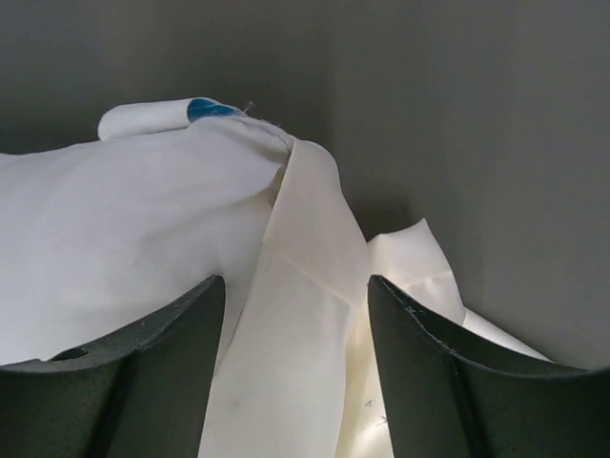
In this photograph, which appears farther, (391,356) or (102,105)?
(102,105)

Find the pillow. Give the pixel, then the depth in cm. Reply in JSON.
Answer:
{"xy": [114, 219], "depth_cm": 13.6}

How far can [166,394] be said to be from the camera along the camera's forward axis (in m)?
0.083

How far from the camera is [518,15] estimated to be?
8.80 inches

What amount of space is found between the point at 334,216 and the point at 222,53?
0.145m

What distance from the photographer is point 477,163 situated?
246 millimetres

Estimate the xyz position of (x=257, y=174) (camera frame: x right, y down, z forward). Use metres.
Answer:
(-0.020, -0.024, 0.157)

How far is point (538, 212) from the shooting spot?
250mm

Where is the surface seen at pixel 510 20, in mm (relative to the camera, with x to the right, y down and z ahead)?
(125, -129, 224)

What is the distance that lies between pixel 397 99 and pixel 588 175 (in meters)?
0.135

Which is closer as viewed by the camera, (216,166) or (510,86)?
(216,166)

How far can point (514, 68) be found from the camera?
23.0cm

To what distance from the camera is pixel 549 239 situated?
0.254 meters

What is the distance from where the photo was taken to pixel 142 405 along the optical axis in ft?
0.232

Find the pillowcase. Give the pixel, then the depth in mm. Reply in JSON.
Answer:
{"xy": [305, 315], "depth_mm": 171}

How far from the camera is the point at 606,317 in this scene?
264 millimetres

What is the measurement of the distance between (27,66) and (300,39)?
0.197m

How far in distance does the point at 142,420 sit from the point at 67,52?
0.921 feet

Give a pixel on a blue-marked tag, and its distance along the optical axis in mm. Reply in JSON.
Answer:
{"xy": [205, 109], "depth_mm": 163}
